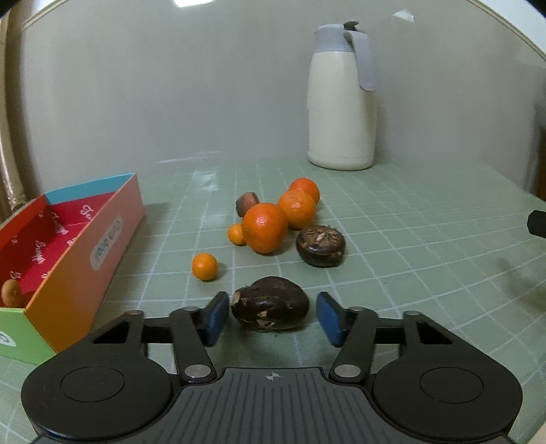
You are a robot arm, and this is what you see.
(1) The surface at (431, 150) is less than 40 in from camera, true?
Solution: Yes
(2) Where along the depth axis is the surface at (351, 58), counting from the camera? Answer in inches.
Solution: The distance from the camera to the surface at (351, 58) is 12.7 in.
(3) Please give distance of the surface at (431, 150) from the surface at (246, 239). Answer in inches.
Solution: Measured point to point, the surface at (431, 150) and the surface at (246, 239) are 22.8 in apart.
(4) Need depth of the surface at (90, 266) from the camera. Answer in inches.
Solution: The distance from the camera to the surface at (90, 266) comes out to 6.4 in.
